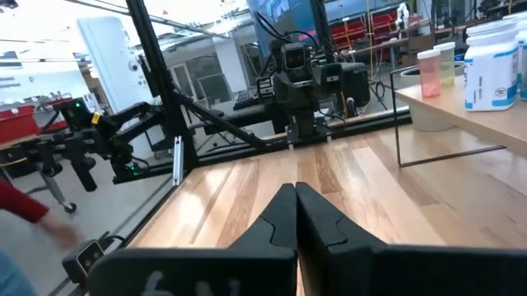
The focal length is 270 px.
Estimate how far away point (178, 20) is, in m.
4.52
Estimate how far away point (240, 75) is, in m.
4.82
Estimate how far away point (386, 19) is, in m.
3.77
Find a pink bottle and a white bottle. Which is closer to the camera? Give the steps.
Pink bottle: pixel (429, 57), depth ~ 36.0 cm
White bottle: pixel (491, 57), depth ~ 25.0 cm
Compare the depths: 25.0 < 36.0
Answer: white bottle
